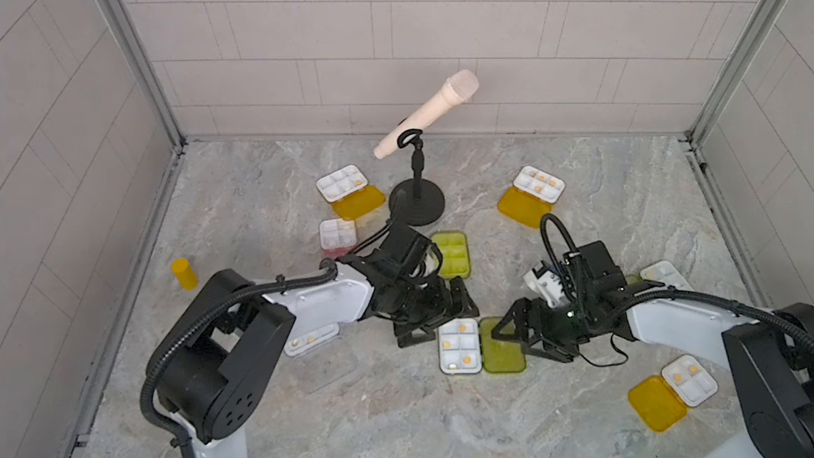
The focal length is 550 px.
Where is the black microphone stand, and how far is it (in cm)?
(418, 201), 109.9 cm
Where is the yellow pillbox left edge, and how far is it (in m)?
(190, 273), 0.987 m
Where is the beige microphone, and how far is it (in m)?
(464, 86), 0.873 m
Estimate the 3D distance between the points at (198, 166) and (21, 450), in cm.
57.3
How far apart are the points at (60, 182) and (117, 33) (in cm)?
30.8
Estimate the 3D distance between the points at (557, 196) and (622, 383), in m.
0.377
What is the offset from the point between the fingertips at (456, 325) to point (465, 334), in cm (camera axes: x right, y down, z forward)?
1.7, 2.1, 2.9
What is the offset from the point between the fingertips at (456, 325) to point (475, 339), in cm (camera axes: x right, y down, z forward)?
3.2, 2.7, 1.6
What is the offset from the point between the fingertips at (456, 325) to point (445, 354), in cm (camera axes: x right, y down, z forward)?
-1.8, 4.8, 0.2
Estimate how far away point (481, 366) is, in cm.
88.2
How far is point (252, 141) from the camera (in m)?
1.224
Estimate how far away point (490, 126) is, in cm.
124.2
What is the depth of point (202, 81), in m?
1.153
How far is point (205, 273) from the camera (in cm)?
100.2
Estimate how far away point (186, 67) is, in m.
1.127
